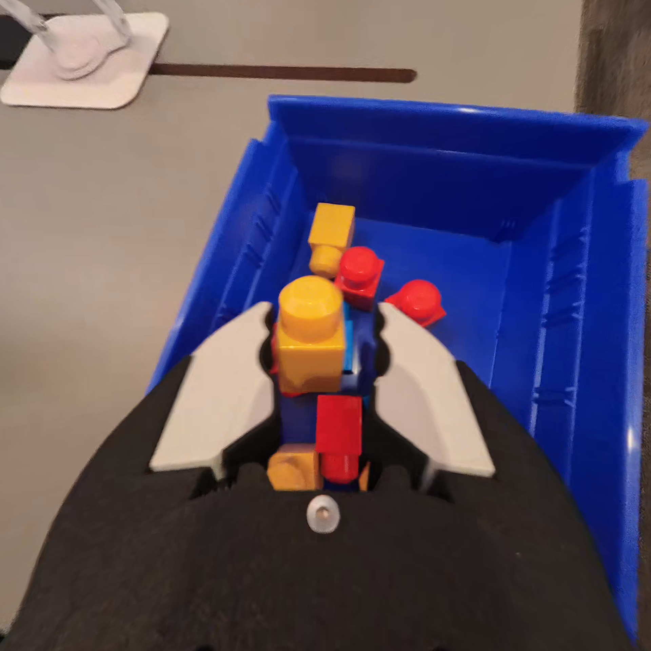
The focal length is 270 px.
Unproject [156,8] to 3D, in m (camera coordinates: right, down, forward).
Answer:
(-0.242, -0.454, 0.391)

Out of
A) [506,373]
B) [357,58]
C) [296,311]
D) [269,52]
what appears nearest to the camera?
[296,311]

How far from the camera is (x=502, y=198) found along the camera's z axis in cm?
19.9

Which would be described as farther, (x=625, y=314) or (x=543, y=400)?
(x=543, y=400)

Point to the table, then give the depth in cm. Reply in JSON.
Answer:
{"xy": [105, 211], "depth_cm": 31.3}

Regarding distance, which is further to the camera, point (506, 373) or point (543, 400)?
point (506, 373)

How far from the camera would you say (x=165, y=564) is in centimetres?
4.3

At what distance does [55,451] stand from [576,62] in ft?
2.05

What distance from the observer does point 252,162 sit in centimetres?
17.3

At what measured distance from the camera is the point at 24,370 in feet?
0.91

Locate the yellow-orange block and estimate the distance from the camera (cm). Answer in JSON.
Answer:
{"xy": [310, 345], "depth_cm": 11.3}

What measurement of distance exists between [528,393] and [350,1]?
485 millimetres

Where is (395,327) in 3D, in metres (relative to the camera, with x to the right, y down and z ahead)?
(0.028, 0.001, 0.108)

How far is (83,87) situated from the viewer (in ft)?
1.20

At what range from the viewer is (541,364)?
164mm

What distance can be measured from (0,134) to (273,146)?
466 mm

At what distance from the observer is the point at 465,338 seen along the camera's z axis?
0.22 meters

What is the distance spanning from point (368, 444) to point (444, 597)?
0.04 metres

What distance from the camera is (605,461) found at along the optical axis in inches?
4.48

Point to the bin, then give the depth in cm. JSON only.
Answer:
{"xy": [581, 316], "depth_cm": 14.3}
